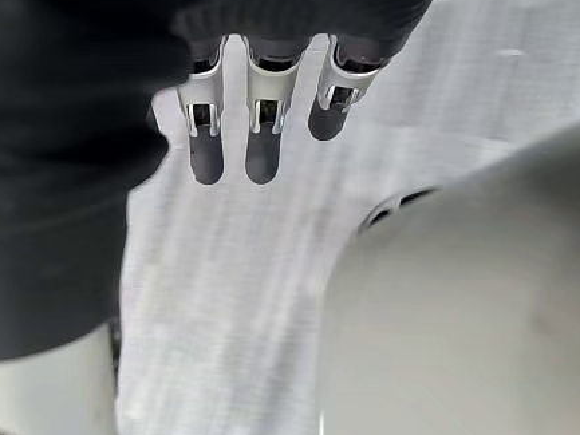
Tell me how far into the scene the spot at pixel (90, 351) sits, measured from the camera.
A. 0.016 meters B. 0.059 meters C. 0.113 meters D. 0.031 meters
B
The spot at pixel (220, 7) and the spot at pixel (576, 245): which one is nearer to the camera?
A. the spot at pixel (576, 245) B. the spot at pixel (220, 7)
B
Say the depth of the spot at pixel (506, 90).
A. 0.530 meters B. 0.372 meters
A
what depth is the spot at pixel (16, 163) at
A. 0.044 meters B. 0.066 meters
A
